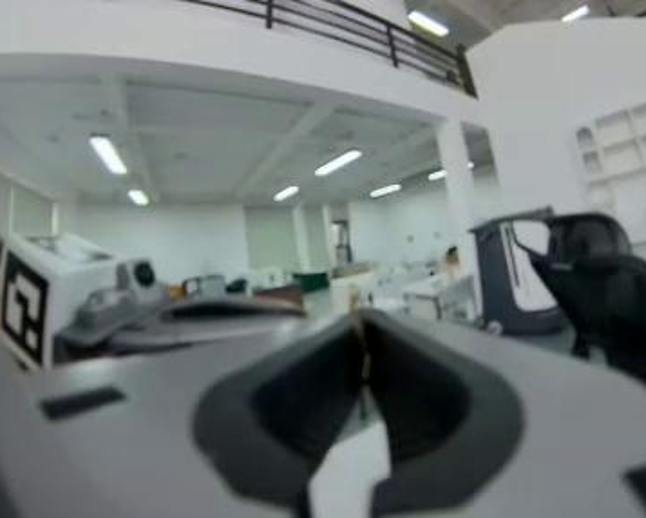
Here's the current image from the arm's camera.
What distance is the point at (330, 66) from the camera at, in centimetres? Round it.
191 centimetres
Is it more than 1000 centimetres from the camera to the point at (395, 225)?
no
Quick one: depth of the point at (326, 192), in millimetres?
6414 millimetres
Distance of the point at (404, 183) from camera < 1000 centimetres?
yes
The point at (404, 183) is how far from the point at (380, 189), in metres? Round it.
0.59 metres
